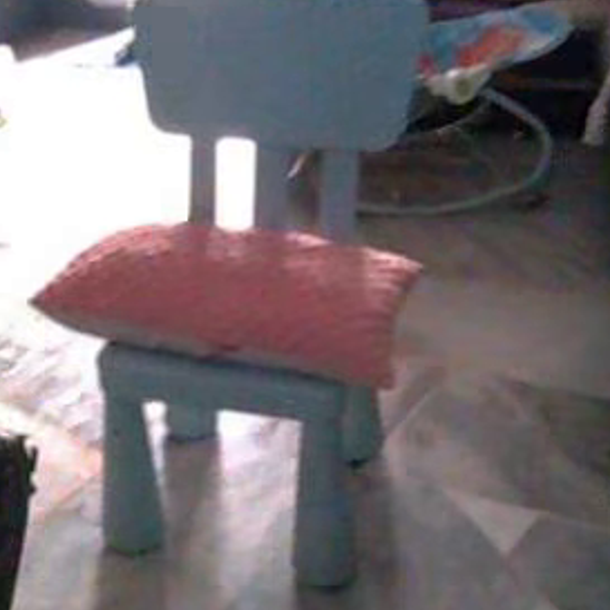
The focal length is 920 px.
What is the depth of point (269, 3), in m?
0.980
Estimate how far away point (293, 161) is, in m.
1.060
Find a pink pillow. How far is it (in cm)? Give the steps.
Pixel: (296, 300)
Edge pixels: (73, 263), (394, 320)
Size in the image = sqrt((394 - 73)**2 + (320 - 263)**2) = 326 px
Actual size ~ 35.2 cm
Distance = focal length * actual size / size in the image = 920 * 35.2 / 326 = 99.3 cm
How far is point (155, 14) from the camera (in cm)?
101.3
